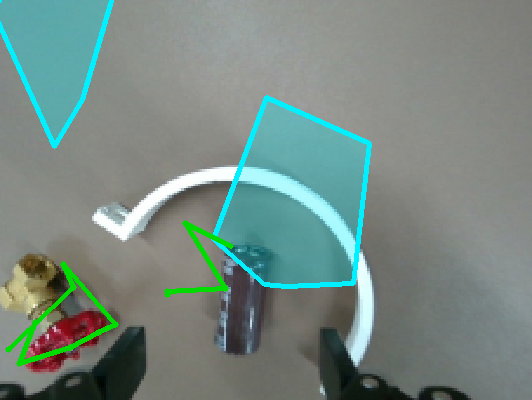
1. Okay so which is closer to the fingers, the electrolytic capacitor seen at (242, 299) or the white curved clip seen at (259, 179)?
The electrolytic capacitor.
